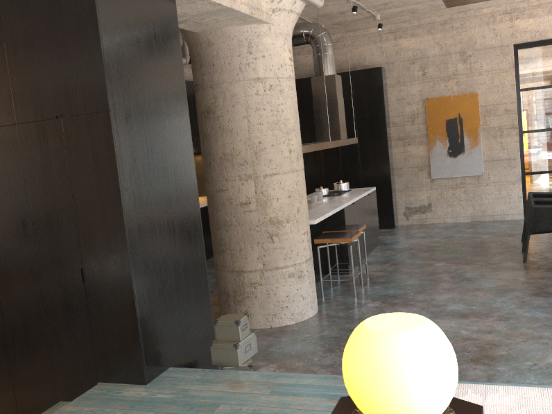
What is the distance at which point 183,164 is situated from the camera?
4.46 m

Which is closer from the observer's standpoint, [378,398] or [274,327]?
[378,398]

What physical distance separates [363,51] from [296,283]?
682cm

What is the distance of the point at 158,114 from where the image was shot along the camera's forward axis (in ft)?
13.7

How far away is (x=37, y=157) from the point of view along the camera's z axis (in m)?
3.89

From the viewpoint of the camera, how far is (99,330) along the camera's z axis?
12.8 ft

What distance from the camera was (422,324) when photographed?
245 cm

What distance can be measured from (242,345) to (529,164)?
892 cm

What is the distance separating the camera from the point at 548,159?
36.9 ft

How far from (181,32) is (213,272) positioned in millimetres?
4114

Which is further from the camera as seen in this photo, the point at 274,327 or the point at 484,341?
the point at 274,327

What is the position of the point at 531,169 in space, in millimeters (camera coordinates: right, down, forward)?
(4635, -679, 11352)

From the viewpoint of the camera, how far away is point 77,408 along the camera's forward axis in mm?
3573

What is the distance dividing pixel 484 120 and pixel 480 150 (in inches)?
21.7

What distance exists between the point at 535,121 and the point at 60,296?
9.68 metres

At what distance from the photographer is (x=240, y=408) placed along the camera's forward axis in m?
3.37

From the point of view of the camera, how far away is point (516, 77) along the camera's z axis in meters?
11.2

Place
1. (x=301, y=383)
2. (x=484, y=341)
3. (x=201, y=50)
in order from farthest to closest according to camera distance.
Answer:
(x=201, y=50) → (x=484, y=341) → (x=301, y=383)

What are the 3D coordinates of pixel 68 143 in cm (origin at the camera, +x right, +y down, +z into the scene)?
(-129, -39, 379)

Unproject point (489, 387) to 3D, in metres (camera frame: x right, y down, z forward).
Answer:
(1.14, 0.97, 3.33)

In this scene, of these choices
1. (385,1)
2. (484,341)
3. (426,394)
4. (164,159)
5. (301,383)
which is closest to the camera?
(426,394)

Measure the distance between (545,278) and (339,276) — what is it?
249 centimetres

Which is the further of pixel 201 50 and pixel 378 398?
pixel 201 50
